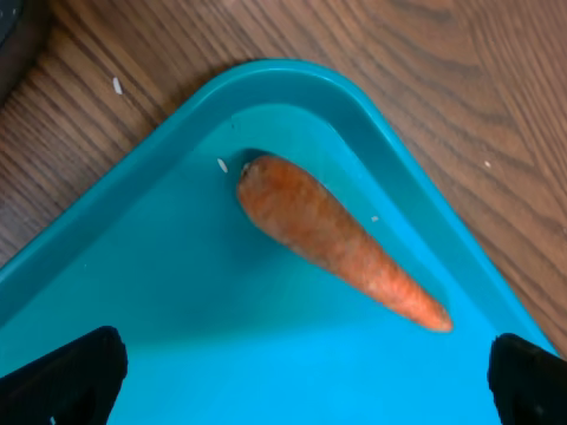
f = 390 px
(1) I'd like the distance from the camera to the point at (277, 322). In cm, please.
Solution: 18.1 cm
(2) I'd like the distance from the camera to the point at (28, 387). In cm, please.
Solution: 6.7 cm
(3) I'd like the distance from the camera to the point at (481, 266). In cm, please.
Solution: 18.9 cm
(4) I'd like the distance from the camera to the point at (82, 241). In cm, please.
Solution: 15.4 cm
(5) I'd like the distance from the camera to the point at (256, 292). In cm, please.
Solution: 17.6 cm
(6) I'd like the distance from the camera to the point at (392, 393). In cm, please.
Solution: 20.4 cm
